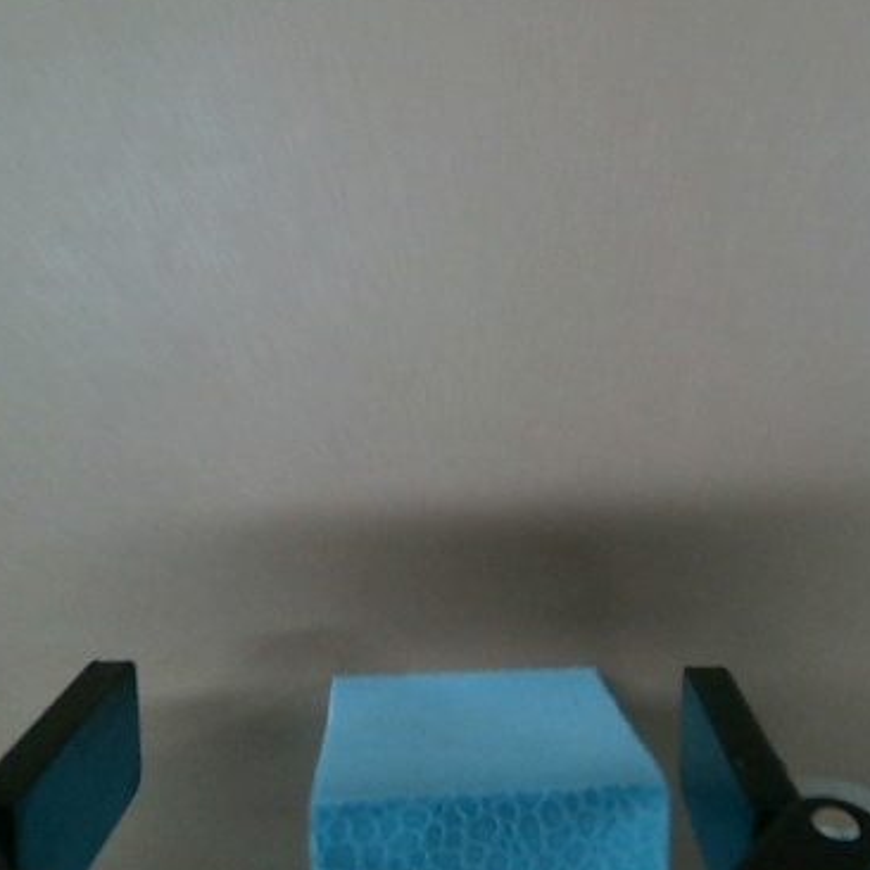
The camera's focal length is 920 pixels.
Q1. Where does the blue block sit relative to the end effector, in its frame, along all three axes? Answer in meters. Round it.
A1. right 0.01 m / down 0.00 m / back 0.03 m

